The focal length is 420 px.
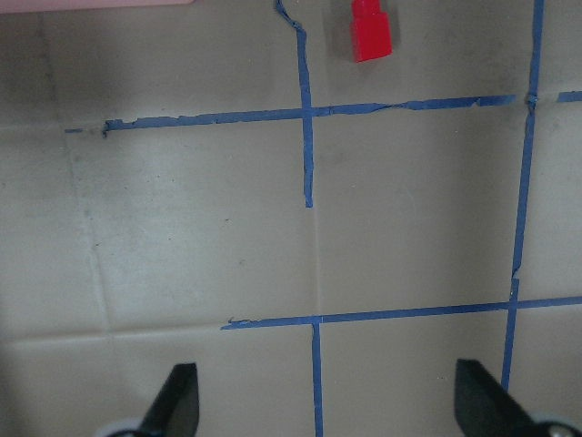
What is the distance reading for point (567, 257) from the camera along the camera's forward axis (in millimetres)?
493

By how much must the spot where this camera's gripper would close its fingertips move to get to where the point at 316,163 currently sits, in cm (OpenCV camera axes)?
(1.3, -11.7, 29.5)

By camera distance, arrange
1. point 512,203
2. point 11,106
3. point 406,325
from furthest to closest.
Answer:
point 406,325
point 512,203
point 11,106

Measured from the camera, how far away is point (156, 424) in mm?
110

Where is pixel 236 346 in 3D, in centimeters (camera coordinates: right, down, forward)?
(-6.8, 15.4, 51.1)

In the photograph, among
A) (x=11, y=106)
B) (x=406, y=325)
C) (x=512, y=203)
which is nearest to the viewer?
(x=11, y=106)

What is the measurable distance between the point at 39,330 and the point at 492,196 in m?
0.544

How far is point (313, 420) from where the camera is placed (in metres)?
0.542

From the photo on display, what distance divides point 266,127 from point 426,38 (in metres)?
0.184

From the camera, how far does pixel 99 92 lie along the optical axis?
1.407ft

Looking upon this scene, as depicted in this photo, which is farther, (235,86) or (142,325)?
(142,325)

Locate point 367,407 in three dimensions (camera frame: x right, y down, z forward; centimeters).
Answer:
(9.6, 24.1, 54.0)

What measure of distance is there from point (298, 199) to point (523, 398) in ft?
1.293

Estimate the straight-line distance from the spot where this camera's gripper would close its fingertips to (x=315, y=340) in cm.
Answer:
36.4

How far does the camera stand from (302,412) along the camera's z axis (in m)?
0.538

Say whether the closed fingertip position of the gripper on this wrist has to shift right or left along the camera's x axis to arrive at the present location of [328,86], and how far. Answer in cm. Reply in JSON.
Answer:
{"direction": "right", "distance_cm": 2.5}

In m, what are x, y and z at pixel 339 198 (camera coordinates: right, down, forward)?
(0.052, -0.023, 0.466)

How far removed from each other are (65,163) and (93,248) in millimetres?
97

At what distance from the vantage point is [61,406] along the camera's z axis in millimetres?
525

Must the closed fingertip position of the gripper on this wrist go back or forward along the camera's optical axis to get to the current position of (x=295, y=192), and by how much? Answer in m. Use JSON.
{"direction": "forward", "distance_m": 0.303}

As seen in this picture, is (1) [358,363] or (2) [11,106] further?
(1) [358,363]

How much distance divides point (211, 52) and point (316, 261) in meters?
0.249

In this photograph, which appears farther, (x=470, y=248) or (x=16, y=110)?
(x=470, y=248)

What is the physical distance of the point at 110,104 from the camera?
17.03 inches

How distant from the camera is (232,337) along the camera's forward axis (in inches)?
19.98

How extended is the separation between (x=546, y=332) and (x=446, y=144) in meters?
0.274

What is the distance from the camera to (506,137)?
45.4cm
